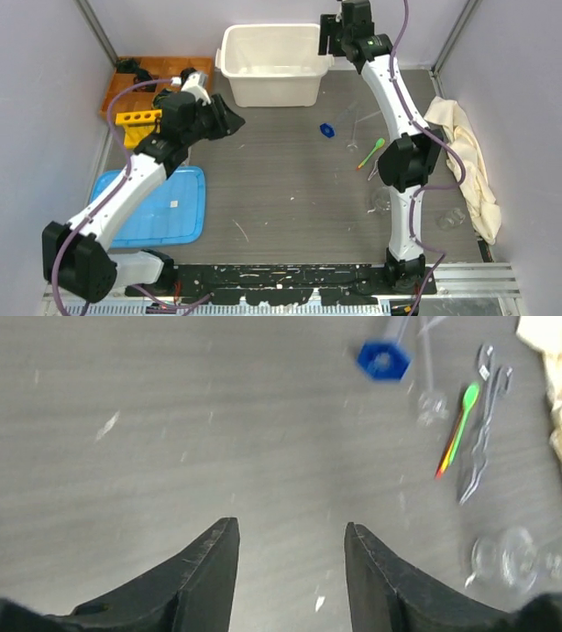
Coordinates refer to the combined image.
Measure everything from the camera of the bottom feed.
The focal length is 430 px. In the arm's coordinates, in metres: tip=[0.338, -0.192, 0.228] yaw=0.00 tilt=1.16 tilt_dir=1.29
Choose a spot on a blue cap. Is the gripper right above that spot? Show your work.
Blue cap: at (384, 360)
Going straight down, the gripper lands at: (138, 546)
Gap right in the picture ≈ 0.225 m
Gap up in the picture ≈ 0.199 m
Picture right, in the arm's axes = (cos(yaw), sin(yaw)) = (cos(0.00), sin(0.00)) = (1.000, 0.000)
Picture up, in the arm's axes = (-sin(yaw), cos(yaw)) = (0.000, 1.000)
Move = gap right × picture right + gap up × picture up = 0.225 × (1.000, 0.000) + 0.199 × (0.000, 1.000) = (0.225, 0.199) m
Target = tip + move = (0.338, -0.192) + (0.225, 0.199) = (0.563, 0.007) m
Length of the move = √(0.225² + 0.199²) = 0.300 m
Lined up (within 0.02 m)? 0.300 ≥ 0.02, so no
